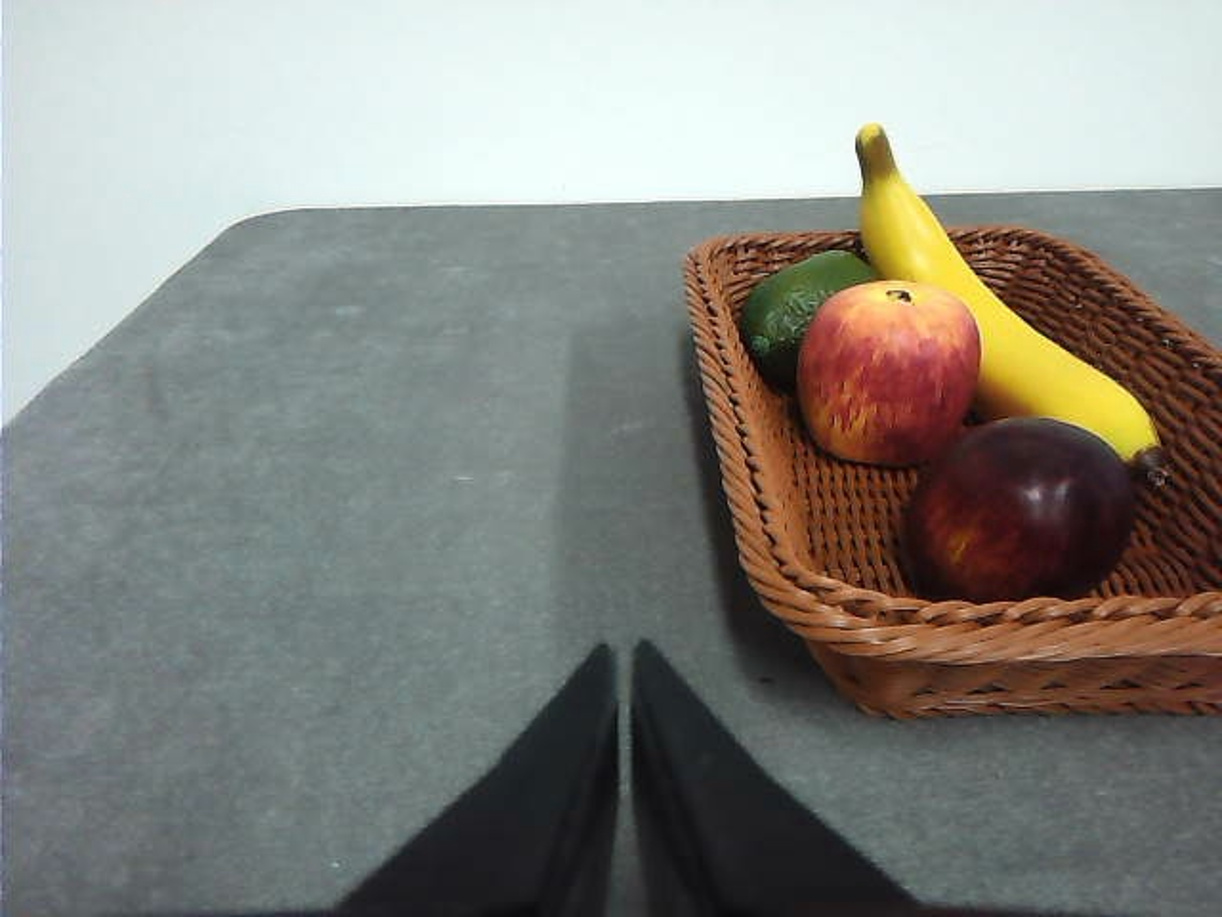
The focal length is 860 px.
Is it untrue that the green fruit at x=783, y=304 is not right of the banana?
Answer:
no
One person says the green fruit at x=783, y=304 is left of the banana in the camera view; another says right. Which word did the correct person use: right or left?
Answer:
left
